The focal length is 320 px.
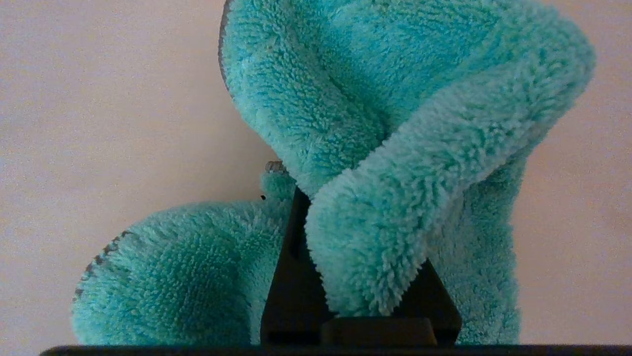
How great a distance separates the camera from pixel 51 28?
0.130m

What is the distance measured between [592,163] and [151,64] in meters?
0.204

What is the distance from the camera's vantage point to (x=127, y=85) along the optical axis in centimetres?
13.4

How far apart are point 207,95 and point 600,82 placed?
182 mm

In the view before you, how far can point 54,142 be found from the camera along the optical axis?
0.439 ft

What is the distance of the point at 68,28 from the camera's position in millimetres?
129

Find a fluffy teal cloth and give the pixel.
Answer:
(375, 148)

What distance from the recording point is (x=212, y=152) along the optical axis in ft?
0.460

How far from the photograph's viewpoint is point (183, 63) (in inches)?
5.26

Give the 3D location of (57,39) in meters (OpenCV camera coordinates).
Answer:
(-0.107, -0.058, 0.130)

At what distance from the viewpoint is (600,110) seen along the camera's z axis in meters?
0.147

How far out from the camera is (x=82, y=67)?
0.132m

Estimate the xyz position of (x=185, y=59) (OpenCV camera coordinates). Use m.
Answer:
(-0.056, -0.050, 0.133)

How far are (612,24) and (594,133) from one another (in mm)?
57

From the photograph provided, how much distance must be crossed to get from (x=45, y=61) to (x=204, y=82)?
6.5 centimetres
